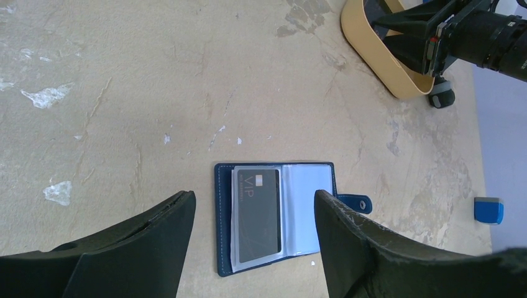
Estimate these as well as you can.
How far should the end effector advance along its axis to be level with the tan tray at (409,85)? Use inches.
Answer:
Estimated 10.0 in.
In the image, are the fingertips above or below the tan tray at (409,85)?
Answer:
The fingertips appear below the tan tray at (409,85) in the image.
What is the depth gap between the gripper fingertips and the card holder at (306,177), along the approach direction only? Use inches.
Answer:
Something like 3.9 in.
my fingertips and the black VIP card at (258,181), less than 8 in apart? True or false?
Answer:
true
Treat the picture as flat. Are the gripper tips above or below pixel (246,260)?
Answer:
The gripper tips appear above pixel (246,260) in the picture.
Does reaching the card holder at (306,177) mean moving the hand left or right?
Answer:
Right.
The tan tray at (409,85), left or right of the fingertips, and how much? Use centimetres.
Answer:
Roughly 21.7 cm right for the tan tray at (409,85).
